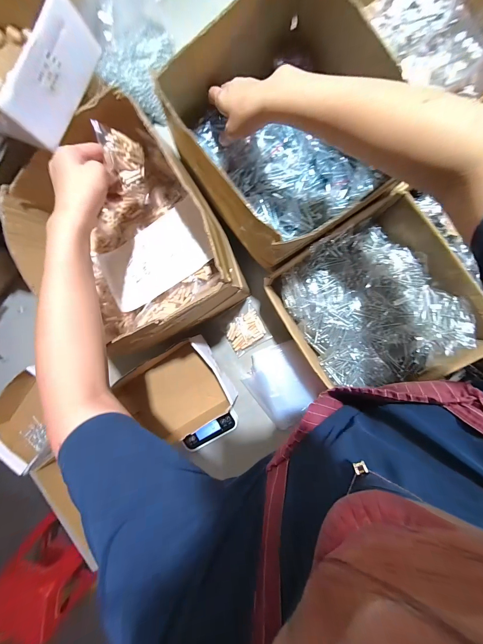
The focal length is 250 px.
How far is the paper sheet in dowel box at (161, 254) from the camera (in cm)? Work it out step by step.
Endpoints: (109, 288), (204, 225)
Actual span ≈ 21.0 cm
Apparent span = sqrt((204 - 109)^2 + (288 - 225)^2) = 114 px
Distance = focal length * actual span / apparent span = 250 * 21.0 / 114 = 46.1 cm
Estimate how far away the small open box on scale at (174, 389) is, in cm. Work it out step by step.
Endpoints: (133, 417), (217, 365)
Actual span ≈ 21.1 cm
Apparent span = sqrt((217 - 133)^2 + (417 - 365)^2) = 99 px
Distance = focal length * actual span / apparent span = 250 * 21.1 / 99 = 53.3 cm
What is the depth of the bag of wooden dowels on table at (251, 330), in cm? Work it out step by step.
Endpoints: (246, 299), (271, 339)
Actual span ≈ 10.4 cm
Apparent span = sqrt((271 - 246)^2 + (339 - 299)^2) = 47 px
Distance = focal length * actual span / apparent span = 250 * 10.4 / 47 = 55.3 cm
